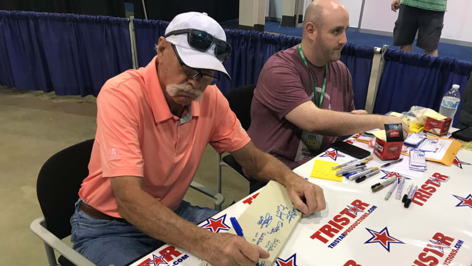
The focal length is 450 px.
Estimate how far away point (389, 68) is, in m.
2.493
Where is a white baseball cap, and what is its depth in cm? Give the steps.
Pixel: (187, 49)
Opposite edges: (178, 15), (230, 79)
Size in pixels = √((230 − 178)² + (79 − 15)²) = 82 px
Actual size ≈ 25.2 cm
Depth = focal length × actual size ÷ size in pixels = 450 × 25.2 ÷ 82 = 138.3 cm
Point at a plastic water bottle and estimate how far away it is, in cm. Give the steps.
Pixel: (450, 102)
Opposite edges: (446, 116), (456, 84)
Size in pixels = √((456 − 446)² + (116 − 84)²) = 34 px
Actual size ≈ 15.1 cm
Depth = focal length × actual size ÷ size in pixels = 450 × 15.1 ÷ 34 = 199.9 cm
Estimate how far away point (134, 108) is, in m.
1.418
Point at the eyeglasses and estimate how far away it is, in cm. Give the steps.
Pixel: (204, 42)
Opposite edges: (170, 31), (230, 52)
Size in pixels = √((230 − 170)² + (52 − 31)²) = 64 px
Actual size ≈ 19.5 cm
Depth = focal length × actual size ÷ size in pixels = 450 × 19.5 ÷ 64 = 137.1 cm
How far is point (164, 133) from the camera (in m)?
1.490
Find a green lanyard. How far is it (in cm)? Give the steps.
Pixel: (313, 80)
Opposite edges: (300, 44), (321, 107)
Size in pixels = √((321 − 300)² + (107 − 44)²) = 66 px
Actual size ≈ 29.8 cm
Depth = focal length × actual size ÷ size in pixels = 450 × 29.8 ÷ 66 = 203.2 cm
